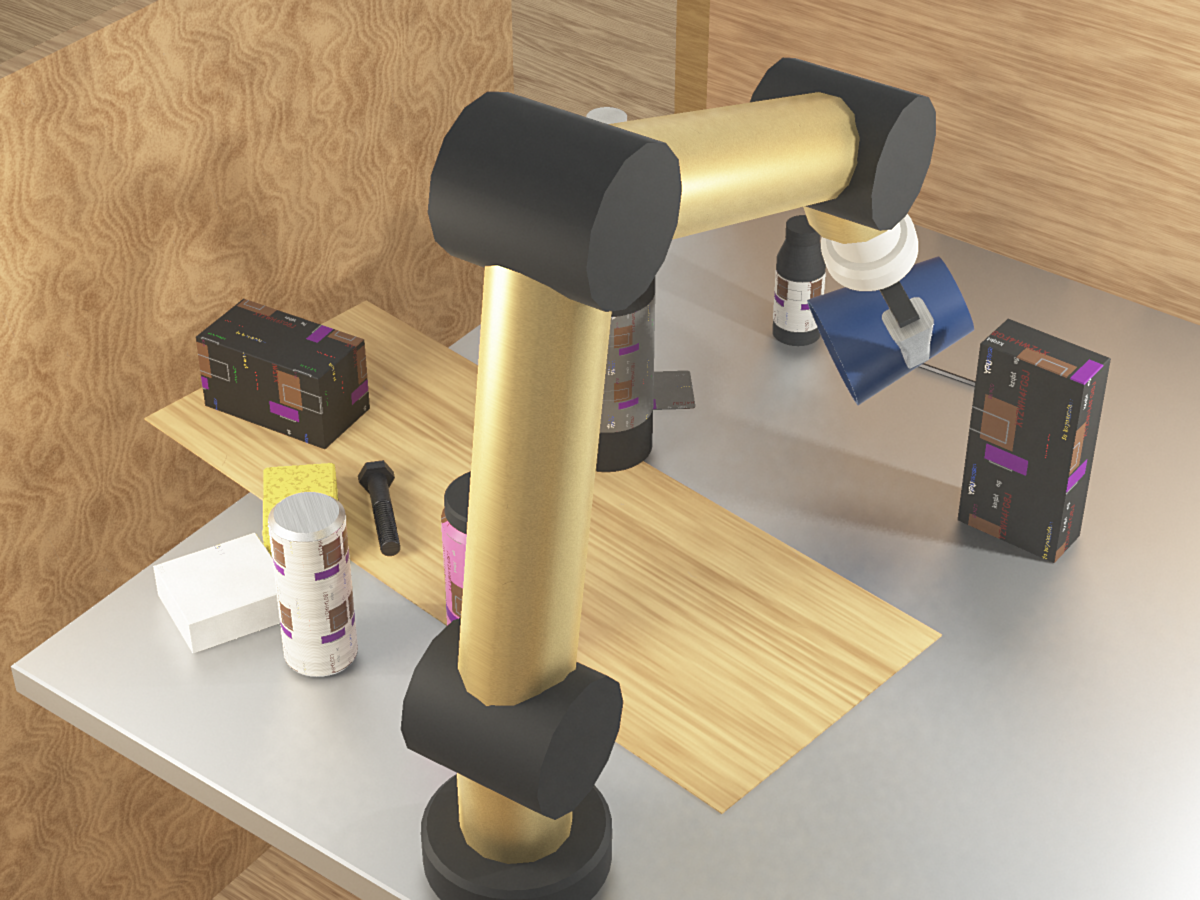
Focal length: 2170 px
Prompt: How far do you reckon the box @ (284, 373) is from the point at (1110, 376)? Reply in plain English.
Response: Taking depth into account, the box @ (284, 373) and the point at (1110, 376) are 0.70m apart.

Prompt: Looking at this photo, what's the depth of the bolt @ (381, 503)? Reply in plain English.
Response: The estimated depth of the bolt @ (381, 503) from the camera is 1.68m.

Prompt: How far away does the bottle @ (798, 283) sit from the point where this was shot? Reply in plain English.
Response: The estimated depth of the bottle @ (798, 283) from the camera is 1.84m.

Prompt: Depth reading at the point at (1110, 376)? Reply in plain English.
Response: The camera sees the point at (1110, 376) at a depth of 1.85m.

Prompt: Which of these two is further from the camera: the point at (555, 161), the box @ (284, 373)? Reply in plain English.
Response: Measured from the camera, the farther of the point at (555, 161) and the box @ (284, 373) is the box @ (284, 373).

